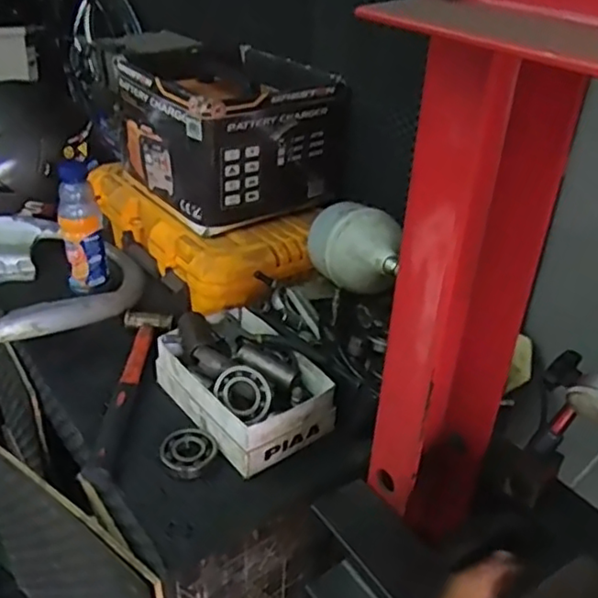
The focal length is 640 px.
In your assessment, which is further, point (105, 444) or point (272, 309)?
point (272, 309)

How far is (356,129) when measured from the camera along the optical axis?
1.03 meters

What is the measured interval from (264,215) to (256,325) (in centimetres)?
19.6

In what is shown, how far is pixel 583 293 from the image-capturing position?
74.9 centimetres

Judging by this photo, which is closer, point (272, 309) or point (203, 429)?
point (203, 429)

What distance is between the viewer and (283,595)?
2.610 ft

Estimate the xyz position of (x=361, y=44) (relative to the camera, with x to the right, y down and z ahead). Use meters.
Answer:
(0.094, -0.382, 0.956)

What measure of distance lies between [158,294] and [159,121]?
0.29m

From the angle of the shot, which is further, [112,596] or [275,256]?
[275,256]

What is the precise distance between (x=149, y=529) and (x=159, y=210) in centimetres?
52.9

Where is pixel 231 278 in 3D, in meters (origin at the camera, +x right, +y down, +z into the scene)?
(-0.097, -0.030, 0.913)

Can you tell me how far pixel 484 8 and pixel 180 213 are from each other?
2.365ft

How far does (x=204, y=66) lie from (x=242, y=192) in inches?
9.97

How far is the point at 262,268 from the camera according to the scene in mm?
940

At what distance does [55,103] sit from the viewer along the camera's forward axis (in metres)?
1.06

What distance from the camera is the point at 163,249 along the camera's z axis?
98.0 centimetres

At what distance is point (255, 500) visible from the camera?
2.339 ft

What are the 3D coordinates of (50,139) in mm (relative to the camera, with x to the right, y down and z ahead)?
(-431, -276, 1107)

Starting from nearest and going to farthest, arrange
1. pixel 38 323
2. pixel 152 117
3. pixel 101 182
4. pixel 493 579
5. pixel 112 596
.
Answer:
1. pixel 493 579
2. pixel 112 596
3. pixel 38 323
4. pixel 152 117
5. pixel 101 182

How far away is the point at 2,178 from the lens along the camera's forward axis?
3.714ft

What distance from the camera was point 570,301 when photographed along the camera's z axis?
765 millimetres

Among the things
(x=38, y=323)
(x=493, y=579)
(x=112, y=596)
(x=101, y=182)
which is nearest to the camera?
(x=493, y=579)

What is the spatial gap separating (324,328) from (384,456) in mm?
361
